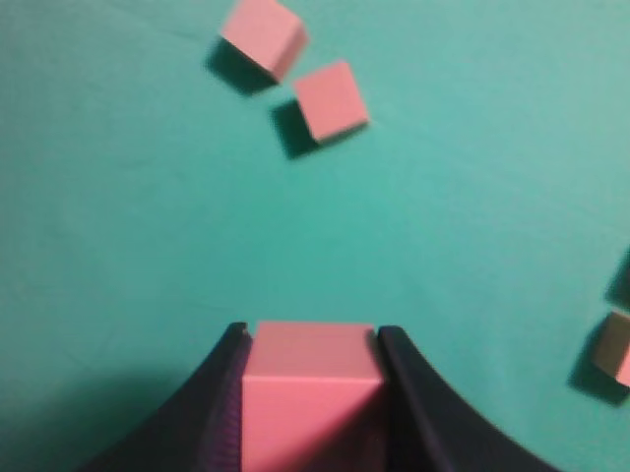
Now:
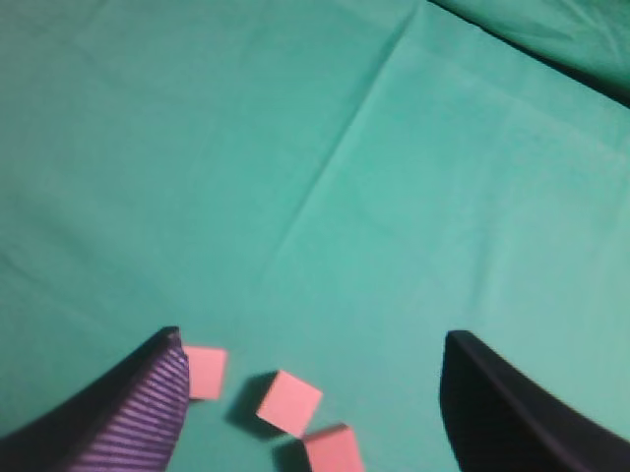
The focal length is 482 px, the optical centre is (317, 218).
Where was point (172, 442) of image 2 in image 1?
on the gripper
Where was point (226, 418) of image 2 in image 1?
[206, 69]
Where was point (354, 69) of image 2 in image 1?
out of view
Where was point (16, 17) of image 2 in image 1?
out of view
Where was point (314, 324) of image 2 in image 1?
out of view
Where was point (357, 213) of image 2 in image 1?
out of view
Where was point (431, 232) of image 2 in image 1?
out of view
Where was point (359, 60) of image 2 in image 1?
out of view
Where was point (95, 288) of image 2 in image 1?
out of view
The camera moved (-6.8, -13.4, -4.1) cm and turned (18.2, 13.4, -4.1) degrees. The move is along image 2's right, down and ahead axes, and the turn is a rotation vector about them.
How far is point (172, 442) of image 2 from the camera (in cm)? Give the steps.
In image 1: it moves with the camera, so can't triangulate
Estimated depth ≈ 10.9 cm
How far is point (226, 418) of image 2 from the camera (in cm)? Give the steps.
In image 1: (206, 69)
Lens distortion: small
Without the rotation = (206, 69) rotated by (-18.2, -13.4, 4.1) degrees = (93, 210)
Disparity in y = 210 − 418 = -208 px
Pixels from centre = 210 − 218 = -8 px
Depth = (focal length × move down − pixels from centre × move ahead) ÷ disparity = (482 × (-13.4) − (-8) × (-4.1)) ÷ (-208) = (-6458.8 − 32.8) ÷ (-208) = -6491.6 ÷ (-208) = 31.2 cm
